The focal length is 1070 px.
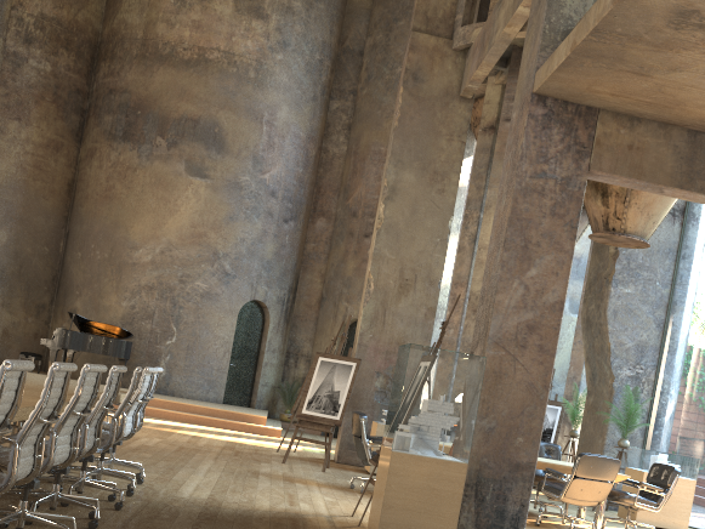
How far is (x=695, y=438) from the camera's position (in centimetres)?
3184

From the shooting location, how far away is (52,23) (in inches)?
914

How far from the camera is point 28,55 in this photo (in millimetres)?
22887

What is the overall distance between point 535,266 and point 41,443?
4950 millimetres

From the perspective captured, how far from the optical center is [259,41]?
22946 mm

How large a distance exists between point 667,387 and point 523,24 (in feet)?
58.2

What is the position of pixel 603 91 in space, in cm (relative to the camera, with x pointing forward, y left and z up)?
(877, -204, 139)

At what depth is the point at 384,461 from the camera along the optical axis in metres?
8.25

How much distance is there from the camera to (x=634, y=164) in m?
9.20

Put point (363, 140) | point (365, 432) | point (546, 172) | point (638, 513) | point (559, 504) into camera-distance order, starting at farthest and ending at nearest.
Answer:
1. point (363, 140)
2. point (559, 504)
3. point (638, 513)
4. point (365, 432)
5. point (546, 172)

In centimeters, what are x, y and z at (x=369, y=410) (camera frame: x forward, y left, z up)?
(1575, -25, -216)

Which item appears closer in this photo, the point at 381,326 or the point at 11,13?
the point at 381,326

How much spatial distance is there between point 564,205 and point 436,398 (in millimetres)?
46004

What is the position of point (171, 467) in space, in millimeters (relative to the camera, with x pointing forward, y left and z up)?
(11077, 1875, -2106)

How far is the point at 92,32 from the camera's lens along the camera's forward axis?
2415cm

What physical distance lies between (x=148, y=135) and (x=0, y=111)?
9.48 feet

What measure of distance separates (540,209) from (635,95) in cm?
119

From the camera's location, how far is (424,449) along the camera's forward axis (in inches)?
1098

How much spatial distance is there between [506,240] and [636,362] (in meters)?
7.36

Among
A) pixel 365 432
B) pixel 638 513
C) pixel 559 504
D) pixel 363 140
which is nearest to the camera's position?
pixel 365 432

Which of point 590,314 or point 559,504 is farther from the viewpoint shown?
point 590,314

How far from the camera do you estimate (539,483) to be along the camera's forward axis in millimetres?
11403
